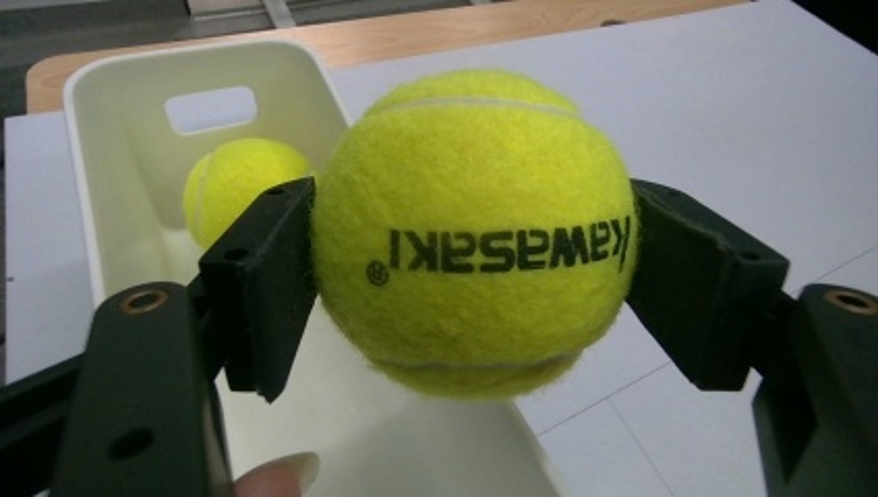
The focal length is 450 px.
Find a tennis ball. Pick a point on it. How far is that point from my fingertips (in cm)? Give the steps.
Where the fingertips would meet: pixel (458, 229), depth ≈ 10.8 cm
Tennis ball: pixel (473, 216), depth ≈ 6.2 cm
Ahead = object depth - fingertip depth = 6.2 - 10.8 = -4.6 cm
Right of the fingertips ≈ 0.0 cm
Down from the fingertips ≈ 0.0 cm
Distance = √(ahead² + right² + down²) = √((-4.6)² + 0.0² + 0.0²) = 4.6 cm
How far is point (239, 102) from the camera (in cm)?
31.2
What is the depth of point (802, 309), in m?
0.069
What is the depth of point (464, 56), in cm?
39.3
